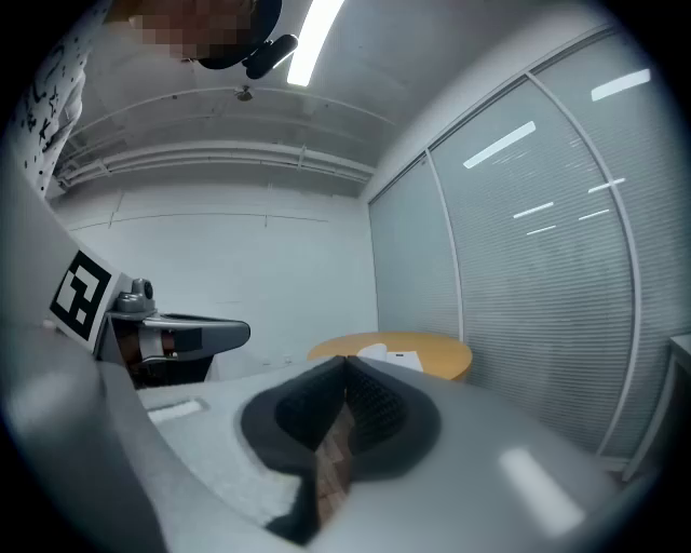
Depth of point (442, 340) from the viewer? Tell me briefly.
Approximately 3.2 feet.

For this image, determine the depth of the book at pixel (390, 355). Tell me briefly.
Roughly 2.7 feet.

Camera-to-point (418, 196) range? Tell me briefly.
The camera is 4.6 feet from point (418, 196).

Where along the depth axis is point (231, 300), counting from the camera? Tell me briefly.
About 5.3 feet from the camera.

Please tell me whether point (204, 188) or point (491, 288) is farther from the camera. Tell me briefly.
I think point (204, 188).

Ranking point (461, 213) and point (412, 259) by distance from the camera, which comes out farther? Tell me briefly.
Looks like point (412, 259).

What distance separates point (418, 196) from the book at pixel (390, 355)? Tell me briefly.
Close to 4.6 feet.

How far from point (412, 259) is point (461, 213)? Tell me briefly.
Somewhere around 2.0 feet.

